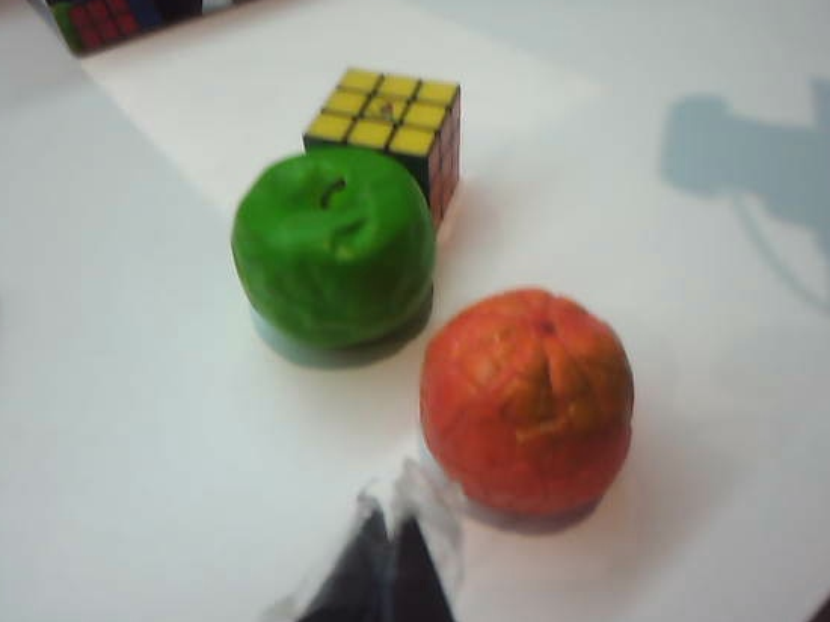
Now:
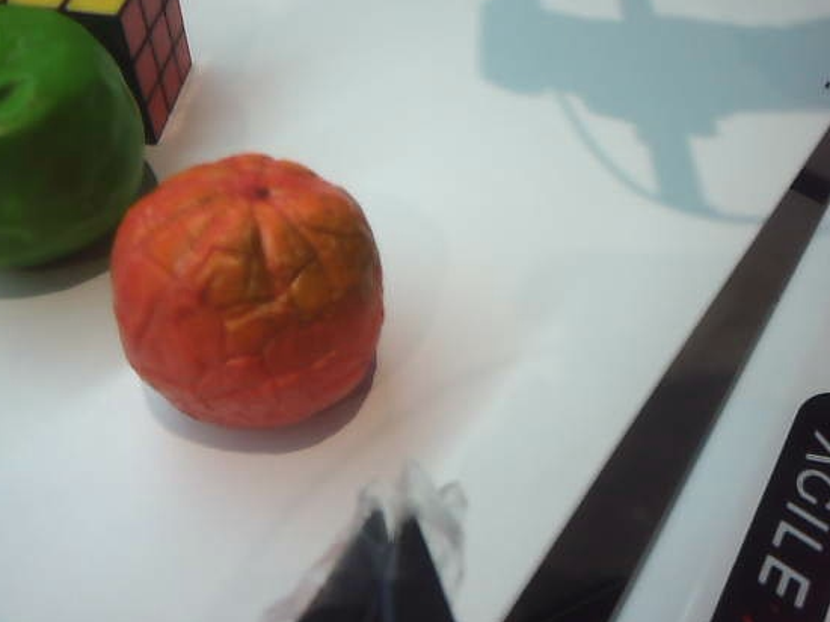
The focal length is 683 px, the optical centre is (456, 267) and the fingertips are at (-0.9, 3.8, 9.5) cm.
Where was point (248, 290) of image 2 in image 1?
[537, 410]
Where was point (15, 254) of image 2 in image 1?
[341, 340]
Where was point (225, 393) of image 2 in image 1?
[506, 485]
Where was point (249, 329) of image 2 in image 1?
[535, 442]
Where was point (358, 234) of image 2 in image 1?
[622, 370]
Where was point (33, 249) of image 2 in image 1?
[353, 337]
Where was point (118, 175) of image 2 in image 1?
[419, 285]
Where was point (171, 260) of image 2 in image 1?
[480, 378]
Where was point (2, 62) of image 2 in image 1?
[355, 202]
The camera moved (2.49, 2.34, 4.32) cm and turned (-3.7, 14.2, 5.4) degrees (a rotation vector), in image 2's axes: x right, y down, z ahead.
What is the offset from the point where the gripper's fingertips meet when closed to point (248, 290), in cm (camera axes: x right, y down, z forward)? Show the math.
Match in image 1: (537, 410)
Lens distortion: small
With the camera's turn undone = (537, 410) rotated by (3.7, -14.2, -5.4) degrees = (378, 364)
Parallax in x = 378 − 248 = 130 px
Pixels from centre = 378 − 456 = -78 px
Depth = (focal length × move right − pixels from centre × move ahead) / parallax = (683 × 2.49 − (-78) × 4.32) / 130 = (1700.67 − (-336.96)) / 130 = 2037.63 / 130 = 15.7 cm
Right of the camera = (x − centre x) × depth / focal length = (248 − 456) × 15.7 / 683 = -4.8 cm
Down from the camera = (y − centre y) × depth / focal length = (290 − 267) × 15.7 / 683 = 0.5 cm
From the fingertips = (right, down, depth) − fingertips = (-4.8, 0.5, 15.7) − (-0.9, 3.8, 9.5) = (-3.9, -3.3, 6.2) cm
Between the fingers? no
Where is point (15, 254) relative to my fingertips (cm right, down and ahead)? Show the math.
Match in image 1: (341, 340)
Lens distortion: small
With the camera's turn undone = (341, 340) rotated by (3.7, -14.2, -5.4) degrees = (163, 319)
Parallax in x = 163 − 15 = 148 px
Pixels from centre = 163 − 456 = -293 px
Depth = (focal length × move right − pixels from centre × move ahead) / parallax = (683 × 2.49 − (-293) × 4.32) / 148 = (1700.67 − (-1265.76)) / 148 = 2966.43 / 148 = 20.0 cm
Right of the camera = (x − centre x) × depth / focal length = (15 − 456) × 20.0 / 683 = -12.9 cm
Down from the camera = (y − centre y) × depth / focal length = (254 − 267) × 20.0 / 683 = -0.4 cm
From the fingertips = (right, down, depth) − fingertips = (-12.9, -0.4, 20.0) − (-0.9, 3.8, 9.5) = (-12.0, -4.2, 10.5) cm
Between the fingers? no
